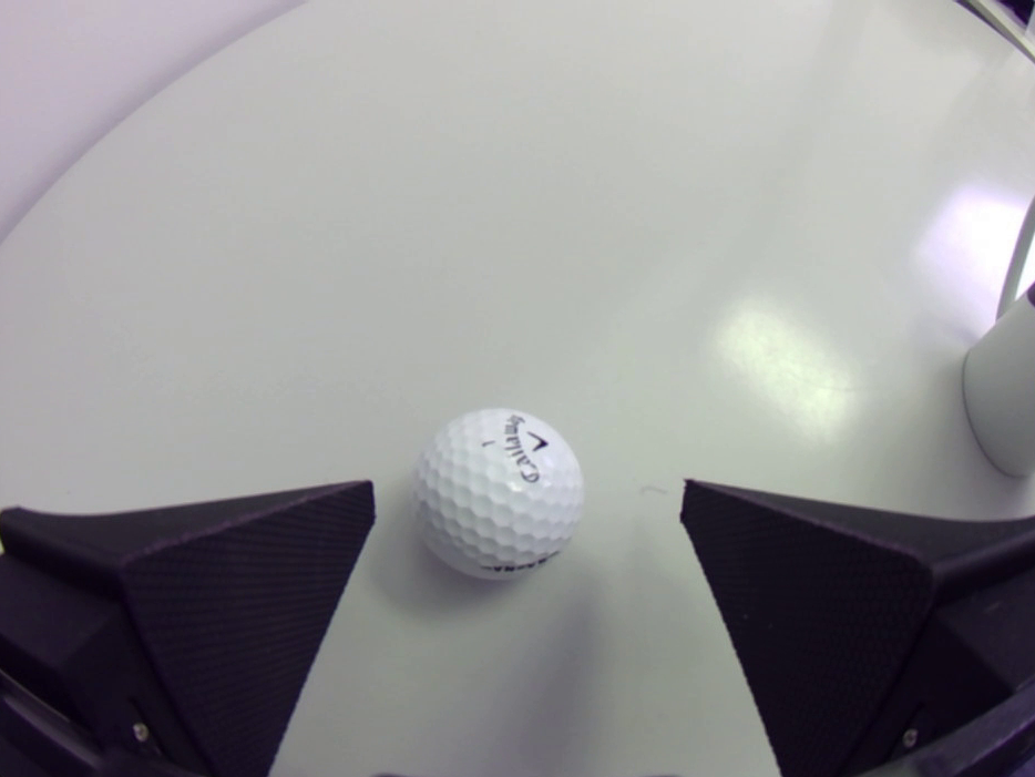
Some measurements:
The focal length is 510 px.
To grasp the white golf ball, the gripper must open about 4.0 centimeters.
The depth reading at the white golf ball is 10.6 centimeters.
